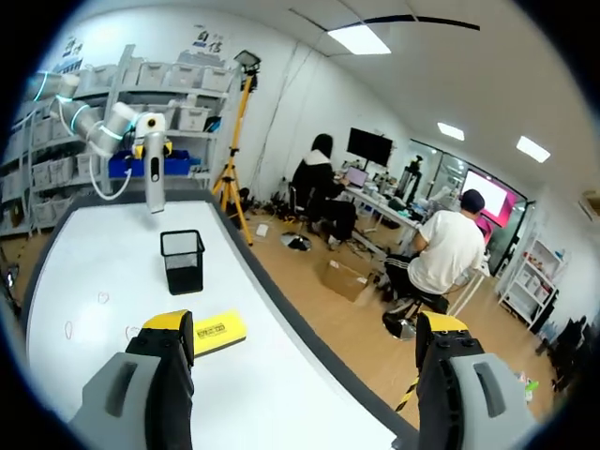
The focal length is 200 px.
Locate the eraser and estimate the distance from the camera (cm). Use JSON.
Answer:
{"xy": [214, 329], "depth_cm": 24.9}

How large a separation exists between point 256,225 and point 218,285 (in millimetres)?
1987

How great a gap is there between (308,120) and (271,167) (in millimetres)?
959

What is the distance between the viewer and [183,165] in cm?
149.6

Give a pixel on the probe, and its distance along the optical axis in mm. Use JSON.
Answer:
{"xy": [155, 175], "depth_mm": 328}

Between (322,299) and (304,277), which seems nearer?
(322,299)

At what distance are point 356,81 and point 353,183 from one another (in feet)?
7.704

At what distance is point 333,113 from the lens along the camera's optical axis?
294.0cm

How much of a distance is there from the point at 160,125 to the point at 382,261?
2.541 metres

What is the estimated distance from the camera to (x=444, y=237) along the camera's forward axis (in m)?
1.033

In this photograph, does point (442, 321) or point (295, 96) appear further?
point (295, 96)

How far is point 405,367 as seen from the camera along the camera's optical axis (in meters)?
1.019

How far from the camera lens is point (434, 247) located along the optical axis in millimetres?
1091

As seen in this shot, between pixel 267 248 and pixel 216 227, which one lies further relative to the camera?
pixel 267 248

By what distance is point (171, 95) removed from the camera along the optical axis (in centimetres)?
129.4

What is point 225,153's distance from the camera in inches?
86.77

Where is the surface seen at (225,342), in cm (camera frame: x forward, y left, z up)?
(24.1, 11.7, -16.7)

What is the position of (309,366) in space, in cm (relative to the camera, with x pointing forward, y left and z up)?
(26.3, -0.8, -22.0)

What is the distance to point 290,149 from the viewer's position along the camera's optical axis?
2.821m
